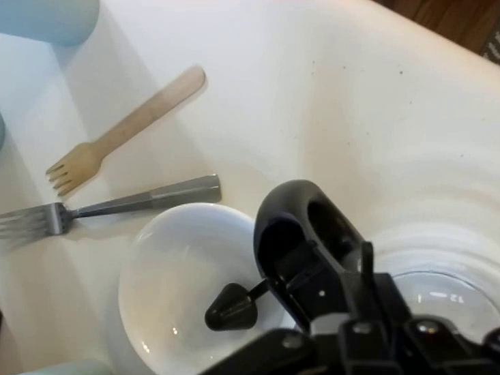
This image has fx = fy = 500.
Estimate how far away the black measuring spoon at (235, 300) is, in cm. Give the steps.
Real size: about 3.3 cm
Opposite edges: (234, 283), (238, 329)
Apparent size = sqrt((238 - 234)^2 + (329 - 283)^2) = 46 px
Depth = focal length * real size / apparent size = 500 * 3.3 / 46 = 35.9 cm
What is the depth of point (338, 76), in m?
0.33
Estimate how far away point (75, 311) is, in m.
0.42
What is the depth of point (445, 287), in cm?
32.0
